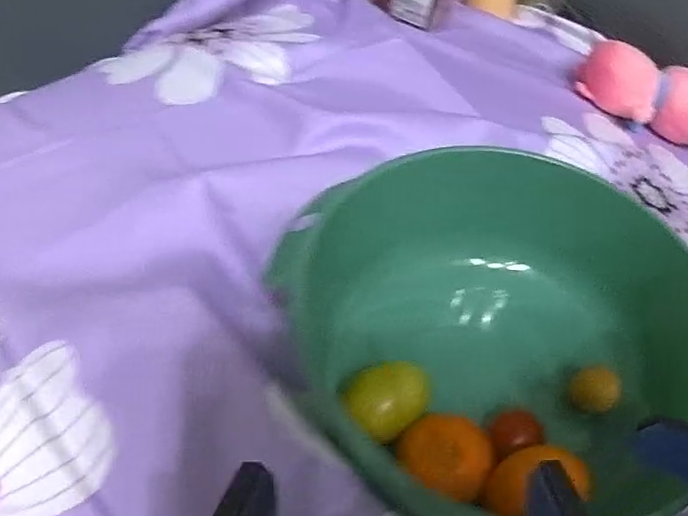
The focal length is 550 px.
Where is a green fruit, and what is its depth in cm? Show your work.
Pixel: (388, 396)
Edges: (366, 369), (411, 423)
Size in the image = sqrt((411 - 366)^2 + (423 - 369)^2) = 70 px
True size ≈ 3.1 cm
Depth = focal length * true size / size in the image = 550 * 3.1 / 70 = 24.4 cm
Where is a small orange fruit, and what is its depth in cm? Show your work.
Pixel: (446, 452)
Edges: (406, 429), (488, 474)
Size in the image = sqrt((488 - 406)^2 + (474 - 429)^2) = 94 px
True size ≈ 4.0 cm
Depth = focal length * true size / size in the image = 550 * 4.0 / 94 = 23.4 cm
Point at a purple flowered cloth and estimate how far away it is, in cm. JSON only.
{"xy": [8, 356], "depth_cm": 21.1}
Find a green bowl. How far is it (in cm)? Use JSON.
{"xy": [506, 272], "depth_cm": 31.6}
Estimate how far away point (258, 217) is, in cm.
31.5
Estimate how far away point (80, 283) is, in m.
0.265
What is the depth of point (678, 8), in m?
0.557
